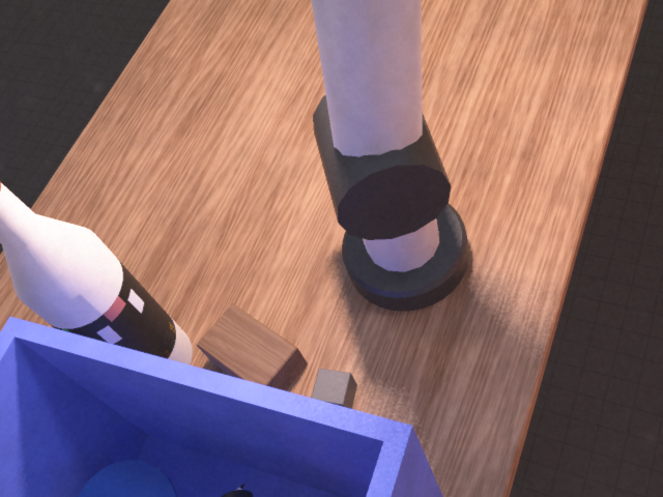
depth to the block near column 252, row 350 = 68.3 centimetres
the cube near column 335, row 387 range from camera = 65.5 centimetres
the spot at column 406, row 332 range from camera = 70.0 centimetres
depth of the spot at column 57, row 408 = 57.9 centimetres
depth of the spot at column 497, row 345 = 67.3 centimetres
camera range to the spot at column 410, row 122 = 54.2 centimetres
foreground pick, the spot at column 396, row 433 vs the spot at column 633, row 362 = The spot at column 396, row 433
